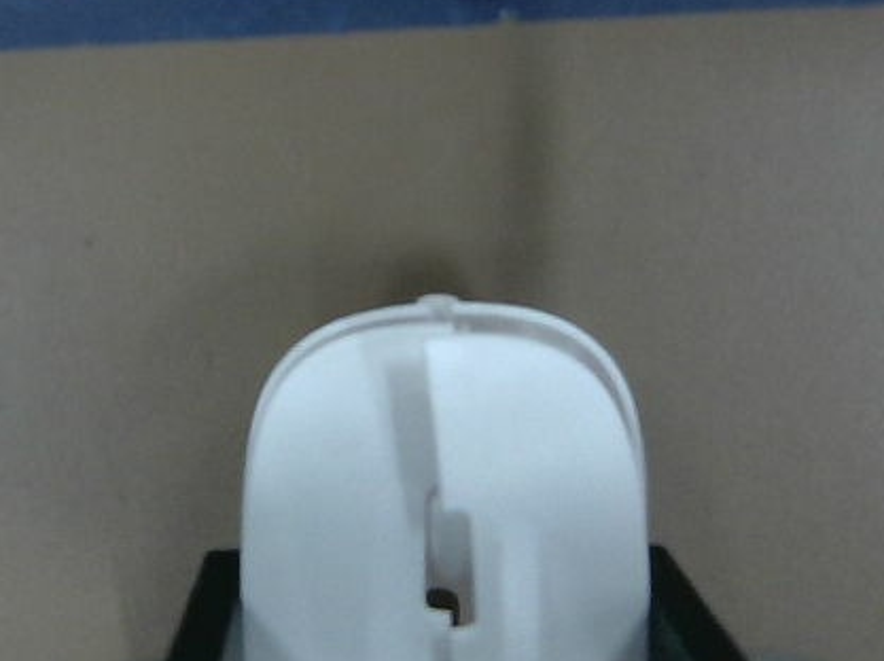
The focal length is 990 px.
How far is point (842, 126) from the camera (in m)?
0.148
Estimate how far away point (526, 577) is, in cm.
14.0
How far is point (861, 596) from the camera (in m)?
0.167
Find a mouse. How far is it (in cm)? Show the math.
Position in the image: (442, 520)
Opposite edges: (242, 523), (647, 523)
Apparent size = 647 − 242 = 405 px
Physical size ≈ 5.8 cm
Depth = focal length × physical size / apparent size = 990 × 5.8 / 405 = 14.2 cm
